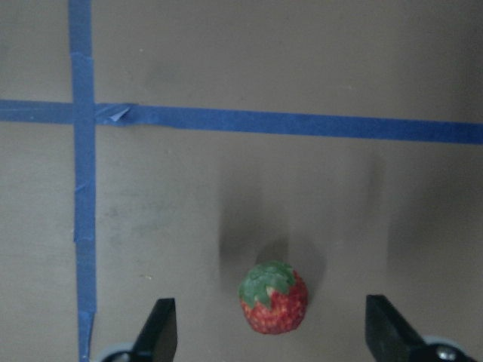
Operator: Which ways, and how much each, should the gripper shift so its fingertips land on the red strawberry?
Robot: Right by 0.001m; up by 0.011m; back by 0.007m
